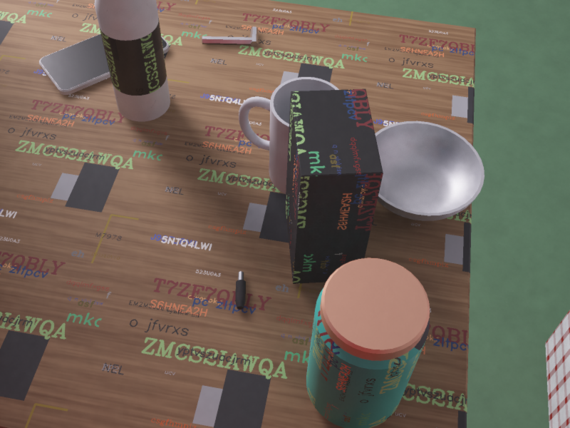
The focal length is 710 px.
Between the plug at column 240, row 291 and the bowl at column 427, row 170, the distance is 0.25 m.
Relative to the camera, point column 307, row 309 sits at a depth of 0.66 m.
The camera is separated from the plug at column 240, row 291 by 0.65 m.
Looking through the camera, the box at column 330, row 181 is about 0.55 m away.
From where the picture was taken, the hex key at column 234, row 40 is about 0.86 m away.
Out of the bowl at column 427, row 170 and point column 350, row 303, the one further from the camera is the bowl at column 427, row 170.
